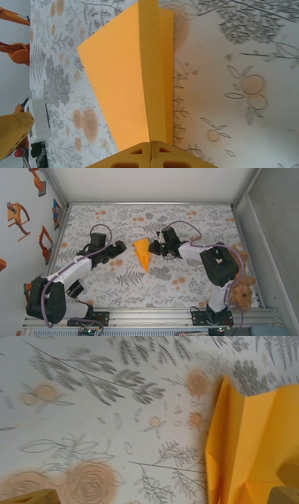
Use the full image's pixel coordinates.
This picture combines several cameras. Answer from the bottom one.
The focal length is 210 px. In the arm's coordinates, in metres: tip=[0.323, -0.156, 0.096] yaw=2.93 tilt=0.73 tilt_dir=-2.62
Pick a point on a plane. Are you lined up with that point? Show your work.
Plane: pixel (252, 446)
Spot straight below the gripper: (101, 466)
Gap right in the picture ~ 0.136 m
Gap up in the picture ~ 0.010 m
Picture right, in the arm's axes = (cos(yaw), sin(yaw)) = (cos(2.93), sin(2.93)) = (-0.978, 0.210)
Picture up, in the arm's axes = (-sin(yaw), cos(yaw)) = (-0.210, -0.978)
Move = gap right * picture right + gap up * picture up = 0.136 * (-0.978, 0.210) + 0.010 * (-0.210, -0.978) = (-0.135, 0.019) m
Target = tip + move = (0.323, -0.156) + (-0.135, 0.019) = (0.188, -0.137) m
Length of the move = sqrt((-0.135)**2 + 0.019**2) = 0.136 m
Lined up (within 0.02 m)? 0.136 >= 0.02, so no
